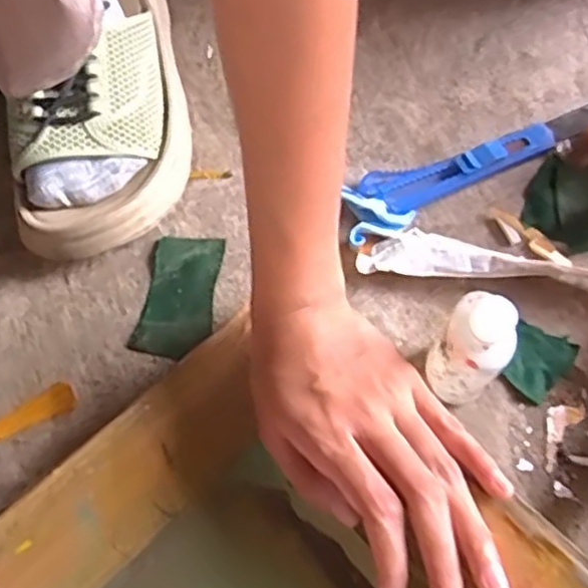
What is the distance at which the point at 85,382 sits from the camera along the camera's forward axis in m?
0.424

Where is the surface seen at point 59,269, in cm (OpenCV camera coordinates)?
(-14.3, -1.6, 44.2)

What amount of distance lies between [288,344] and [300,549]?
0.290 ft

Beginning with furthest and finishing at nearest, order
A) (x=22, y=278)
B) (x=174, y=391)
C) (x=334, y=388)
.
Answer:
1. (x=22, y=278)
2. (x=174, y=391)
3. (x=334, y=388)

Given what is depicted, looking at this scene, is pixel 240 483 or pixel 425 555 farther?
pixel 240 483

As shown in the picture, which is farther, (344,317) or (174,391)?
(174,391)

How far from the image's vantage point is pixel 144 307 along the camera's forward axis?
0.434 m

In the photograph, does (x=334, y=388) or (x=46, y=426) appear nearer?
(x=334, y=388)

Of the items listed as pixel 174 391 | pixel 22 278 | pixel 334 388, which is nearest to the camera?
pixel 334 388

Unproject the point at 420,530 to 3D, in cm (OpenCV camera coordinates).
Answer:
(5.0, 9.1, 28.6)

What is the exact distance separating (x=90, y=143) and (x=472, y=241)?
0.790 ft

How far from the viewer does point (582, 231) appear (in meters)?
0.434

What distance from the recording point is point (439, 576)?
282 mm

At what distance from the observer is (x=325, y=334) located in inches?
13.31

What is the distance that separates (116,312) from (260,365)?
0.425ft

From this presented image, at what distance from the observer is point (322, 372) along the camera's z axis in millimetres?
326

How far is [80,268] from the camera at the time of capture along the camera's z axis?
0.442 metres

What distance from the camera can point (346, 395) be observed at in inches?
12.56

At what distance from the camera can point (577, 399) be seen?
1.360 feet

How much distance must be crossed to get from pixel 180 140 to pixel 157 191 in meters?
0.045

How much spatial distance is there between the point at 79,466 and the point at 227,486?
0.264 feet

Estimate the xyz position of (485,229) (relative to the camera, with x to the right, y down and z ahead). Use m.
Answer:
(0.122, -0.041, 0.445)

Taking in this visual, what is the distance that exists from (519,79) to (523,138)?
0.191ft
